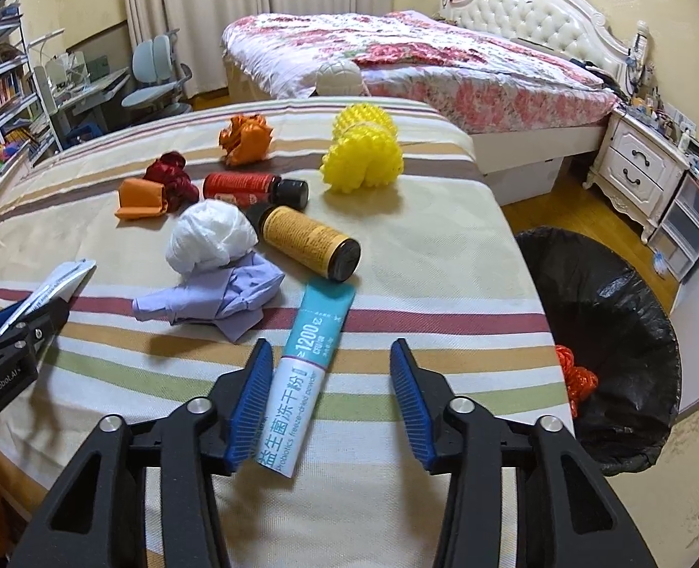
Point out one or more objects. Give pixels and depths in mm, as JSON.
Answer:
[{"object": "striped table", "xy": [432, 248], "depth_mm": 177}]

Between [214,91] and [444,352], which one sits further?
[214,91]

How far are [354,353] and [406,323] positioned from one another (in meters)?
0.03

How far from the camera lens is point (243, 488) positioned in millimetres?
95

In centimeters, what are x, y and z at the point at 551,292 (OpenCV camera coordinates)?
(24.0, 1.2, 31.1)

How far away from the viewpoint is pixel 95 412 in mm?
104

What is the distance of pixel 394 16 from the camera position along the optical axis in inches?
65.76

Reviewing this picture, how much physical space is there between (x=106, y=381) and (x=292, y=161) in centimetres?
20.7

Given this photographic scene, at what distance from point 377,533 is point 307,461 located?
4.0 cm

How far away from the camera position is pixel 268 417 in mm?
103

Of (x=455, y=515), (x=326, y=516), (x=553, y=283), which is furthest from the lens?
(x=553, y=283)

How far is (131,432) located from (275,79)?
28.24 inches

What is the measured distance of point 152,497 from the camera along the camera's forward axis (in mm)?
86

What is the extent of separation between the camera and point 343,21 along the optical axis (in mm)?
1508

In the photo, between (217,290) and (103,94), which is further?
(103,94)

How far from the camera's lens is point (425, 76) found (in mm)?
584

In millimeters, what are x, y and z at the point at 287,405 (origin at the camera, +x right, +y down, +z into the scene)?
(-22, 45, 106)

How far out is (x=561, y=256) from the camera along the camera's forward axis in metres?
0.30
